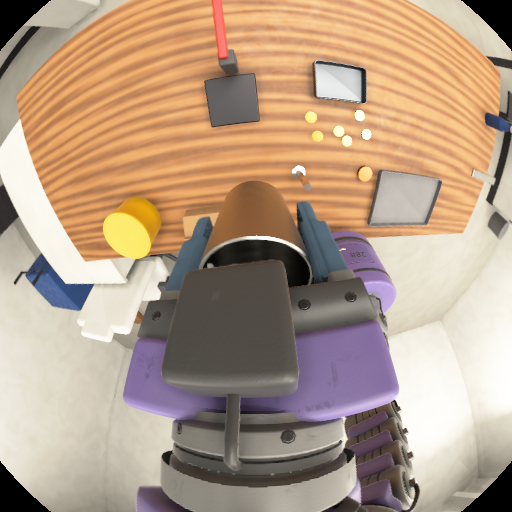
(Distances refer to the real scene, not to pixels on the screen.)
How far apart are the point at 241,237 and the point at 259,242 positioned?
91mm

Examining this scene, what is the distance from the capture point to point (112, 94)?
1.163 ft

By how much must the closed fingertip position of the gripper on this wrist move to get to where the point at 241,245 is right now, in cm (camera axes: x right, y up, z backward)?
(-1.2, -1.7, -1.8)

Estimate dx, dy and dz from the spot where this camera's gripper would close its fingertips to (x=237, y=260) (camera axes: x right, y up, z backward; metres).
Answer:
(-0.014, -0.030, -0.004)

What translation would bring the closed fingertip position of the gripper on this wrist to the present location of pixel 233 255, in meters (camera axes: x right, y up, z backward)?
(-0.018, -0.026, -0.004)

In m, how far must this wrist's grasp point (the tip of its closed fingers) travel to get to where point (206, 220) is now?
0.038

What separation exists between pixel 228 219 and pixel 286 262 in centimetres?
6.0

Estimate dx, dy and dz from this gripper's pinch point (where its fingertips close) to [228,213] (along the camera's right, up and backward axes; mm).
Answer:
(-16, -1, 40)

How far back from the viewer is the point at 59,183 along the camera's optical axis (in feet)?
1.711

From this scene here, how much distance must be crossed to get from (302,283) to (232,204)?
68 millimetres

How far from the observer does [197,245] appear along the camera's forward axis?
12.4 cm

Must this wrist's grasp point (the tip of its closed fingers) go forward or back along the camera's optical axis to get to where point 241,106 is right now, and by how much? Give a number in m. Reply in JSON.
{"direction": "forward", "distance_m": 0.277}

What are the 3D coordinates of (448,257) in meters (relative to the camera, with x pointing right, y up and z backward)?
(2.925, -0.023, -1.988)

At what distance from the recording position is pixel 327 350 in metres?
0.053

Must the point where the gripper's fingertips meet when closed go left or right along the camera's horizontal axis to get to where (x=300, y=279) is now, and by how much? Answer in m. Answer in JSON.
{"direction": "right", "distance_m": 0.030}

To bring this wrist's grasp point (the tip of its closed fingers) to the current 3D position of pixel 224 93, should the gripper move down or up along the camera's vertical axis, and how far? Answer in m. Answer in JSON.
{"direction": "up", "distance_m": 0.414}

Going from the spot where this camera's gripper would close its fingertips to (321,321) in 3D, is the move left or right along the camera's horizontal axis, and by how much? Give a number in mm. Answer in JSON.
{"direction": "right", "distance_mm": 23}

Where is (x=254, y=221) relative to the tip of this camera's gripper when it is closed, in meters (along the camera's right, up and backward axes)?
(0.000, -0.009, 0.057)

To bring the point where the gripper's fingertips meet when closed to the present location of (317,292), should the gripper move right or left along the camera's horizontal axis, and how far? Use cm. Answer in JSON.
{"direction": "right", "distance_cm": 2.4}

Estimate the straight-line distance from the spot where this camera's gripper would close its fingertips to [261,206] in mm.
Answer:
42
